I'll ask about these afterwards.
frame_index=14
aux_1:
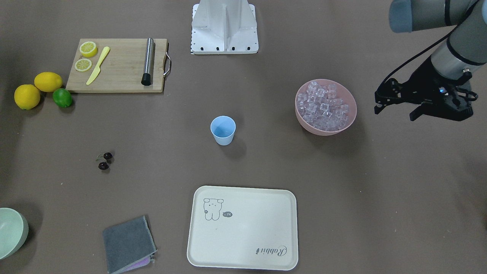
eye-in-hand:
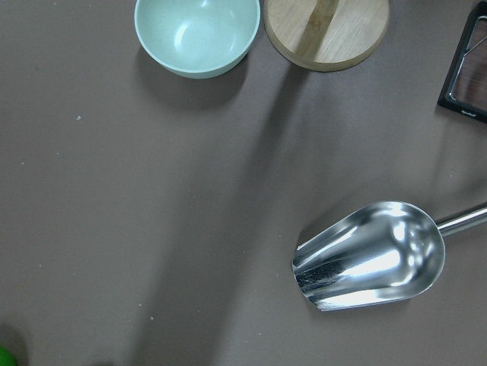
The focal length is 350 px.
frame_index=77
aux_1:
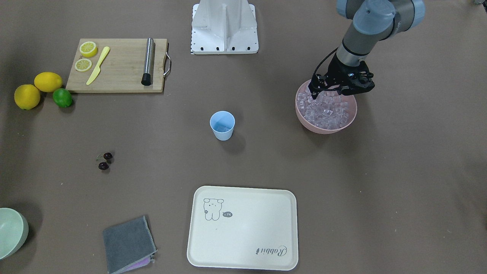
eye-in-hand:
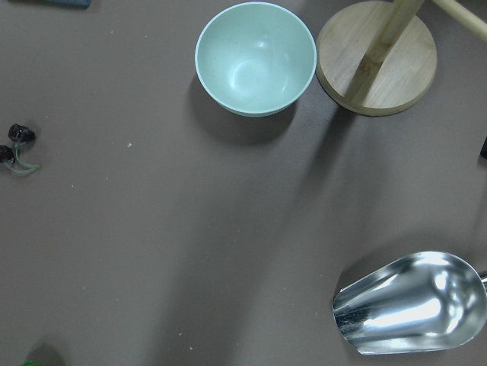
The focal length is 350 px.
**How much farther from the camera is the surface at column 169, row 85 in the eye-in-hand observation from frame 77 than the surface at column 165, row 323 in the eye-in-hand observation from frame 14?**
2.6 in

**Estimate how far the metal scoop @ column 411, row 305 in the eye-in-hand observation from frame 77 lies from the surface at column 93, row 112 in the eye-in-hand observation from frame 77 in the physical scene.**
17.1 in

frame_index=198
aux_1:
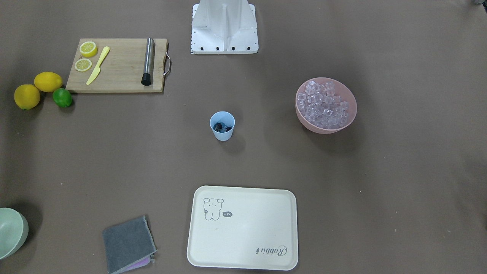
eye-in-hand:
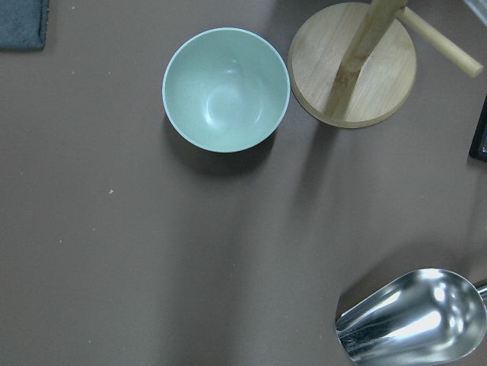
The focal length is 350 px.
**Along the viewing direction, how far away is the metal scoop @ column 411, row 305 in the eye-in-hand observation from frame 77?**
14.8 in

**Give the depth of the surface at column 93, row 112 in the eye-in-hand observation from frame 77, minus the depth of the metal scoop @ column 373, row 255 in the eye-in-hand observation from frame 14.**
2.9 in

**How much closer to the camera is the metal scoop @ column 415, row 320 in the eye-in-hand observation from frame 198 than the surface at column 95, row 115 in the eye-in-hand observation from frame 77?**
2.5 in

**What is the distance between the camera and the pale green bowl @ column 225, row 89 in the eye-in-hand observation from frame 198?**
16.4 in

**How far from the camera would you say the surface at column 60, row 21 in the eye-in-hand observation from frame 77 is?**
18.4 in

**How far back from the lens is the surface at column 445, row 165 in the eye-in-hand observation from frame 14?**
15.7 in

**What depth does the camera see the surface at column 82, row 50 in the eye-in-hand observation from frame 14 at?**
17.1 in

